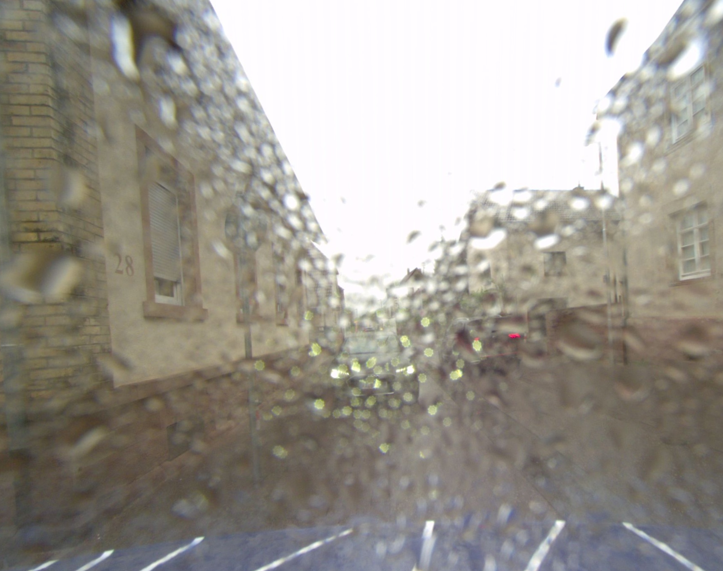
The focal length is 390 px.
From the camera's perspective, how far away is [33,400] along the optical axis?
10.7 feet

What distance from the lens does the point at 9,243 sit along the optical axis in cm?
340

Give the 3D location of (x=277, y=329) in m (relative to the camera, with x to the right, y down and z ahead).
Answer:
(-1.99, 1.16, 10.18)

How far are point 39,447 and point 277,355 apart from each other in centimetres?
677

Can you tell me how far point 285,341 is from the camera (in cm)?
1100

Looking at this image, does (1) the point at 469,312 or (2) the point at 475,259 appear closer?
(1) the point at 469,312

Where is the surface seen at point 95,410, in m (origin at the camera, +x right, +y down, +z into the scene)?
(-2.21, 1.09, 3.67)

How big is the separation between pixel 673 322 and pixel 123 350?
381 inches

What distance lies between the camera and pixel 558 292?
19.5 meters

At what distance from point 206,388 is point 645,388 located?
7.94 m

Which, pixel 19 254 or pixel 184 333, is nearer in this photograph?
pixel 19 254

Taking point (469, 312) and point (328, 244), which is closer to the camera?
point (328, 244)

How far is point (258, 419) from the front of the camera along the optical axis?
25.1 ft

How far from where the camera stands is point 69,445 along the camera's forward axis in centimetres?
339

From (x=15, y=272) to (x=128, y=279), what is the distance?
1108 mm

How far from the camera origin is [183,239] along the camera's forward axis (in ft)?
18.9

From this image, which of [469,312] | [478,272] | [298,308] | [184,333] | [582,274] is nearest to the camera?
[184,333]

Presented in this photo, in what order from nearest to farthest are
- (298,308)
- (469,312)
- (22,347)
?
(22,347) < (298,308) < (469,312)

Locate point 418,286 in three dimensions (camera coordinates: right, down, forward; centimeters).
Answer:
(1104, 39, 7095)

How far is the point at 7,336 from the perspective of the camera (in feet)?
10.9

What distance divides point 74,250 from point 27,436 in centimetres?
148

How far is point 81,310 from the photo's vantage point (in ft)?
12.2

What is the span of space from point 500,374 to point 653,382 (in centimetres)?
338
